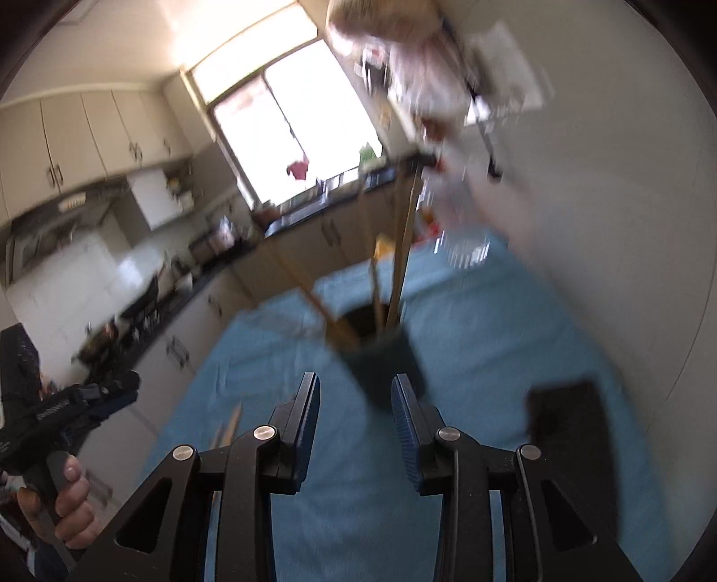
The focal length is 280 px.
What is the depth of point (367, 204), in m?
1.424
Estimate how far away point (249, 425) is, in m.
0.355
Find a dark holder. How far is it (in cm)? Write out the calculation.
Position in the image: (384, 356)
Opposite edges: (349, 368), (410, 343)
Size in pixels = √((410 - 349)² + (368 - 343)²) = 66 px
Actual size ≈ 6.1 cm
Depth = focal length · actual size / size in pixels = 280 · 6.1 / 66 = 25.9 cm
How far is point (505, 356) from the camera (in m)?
0.269
